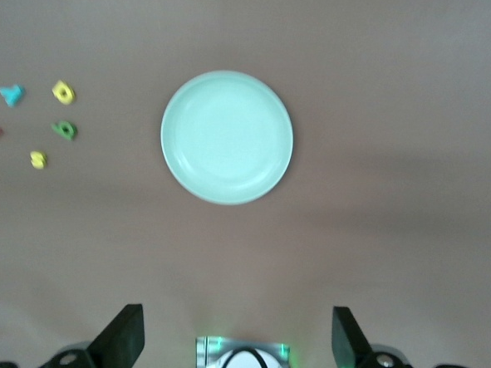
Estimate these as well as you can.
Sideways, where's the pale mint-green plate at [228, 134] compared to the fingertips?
Left 3.9 cm.
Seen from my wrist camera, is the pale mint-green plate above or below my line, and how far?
Up 11.5 cm.
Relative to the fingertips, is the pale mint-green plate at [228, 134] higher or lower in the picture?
Higher.
